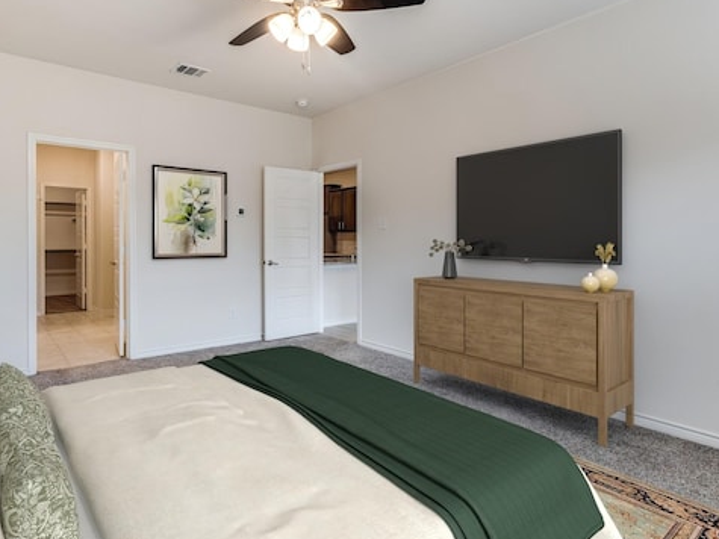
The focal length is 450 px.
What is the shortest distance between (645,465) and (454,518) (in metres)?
2.03

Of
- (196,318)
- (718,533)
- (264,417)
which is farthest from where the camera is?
(196,318)

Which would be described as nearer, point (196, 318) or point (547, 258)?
point (547, 258)

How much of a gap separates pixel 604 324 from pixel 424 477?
198cm

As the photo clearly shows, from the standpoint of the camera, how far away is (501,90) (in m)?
3.77

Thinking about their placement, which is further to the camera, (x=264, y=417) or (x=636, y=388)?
(x=636, y=388)

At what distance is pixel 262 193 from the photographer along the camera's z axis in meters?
5.25

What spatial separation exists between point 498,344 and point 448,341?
1.43 ft

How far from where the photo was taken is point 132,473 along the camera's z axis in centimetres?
120

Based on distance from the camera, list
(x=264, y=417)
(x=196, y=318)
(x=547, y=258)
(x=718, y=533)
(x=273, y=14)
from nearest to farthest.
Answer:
(x=264, y=417), (x=718, y=533), (x=273, y=14), (x=547, y=258), (x=196, y=318)

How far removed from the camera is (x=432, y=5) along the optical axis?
2.99m

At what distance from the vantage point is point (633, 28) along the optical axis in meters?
3.07

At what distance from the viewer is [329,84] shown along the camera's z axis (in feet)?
14.6

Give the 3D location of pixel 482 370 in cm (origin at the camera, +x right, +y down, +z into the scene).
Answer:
(87, 73, 343)

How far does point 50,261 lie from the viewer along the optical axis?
8.64 metres

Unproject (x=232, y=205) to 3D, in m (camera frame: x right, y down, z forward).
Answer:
(-1.46, -0.74, 5.02)

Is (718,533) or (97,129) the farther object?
(97,129)

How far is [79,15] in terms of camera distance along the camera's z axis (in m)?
2.90

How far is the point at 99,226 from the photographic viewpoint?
7.14 metres

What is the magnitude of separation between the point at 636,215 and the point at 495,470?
243cm

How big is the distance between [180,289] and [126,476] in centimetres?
372

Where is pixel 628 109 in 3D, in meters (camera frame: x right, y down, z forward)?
(1.74, -1.05, 3.12)

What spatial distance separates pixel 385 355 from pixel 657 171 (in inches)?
110
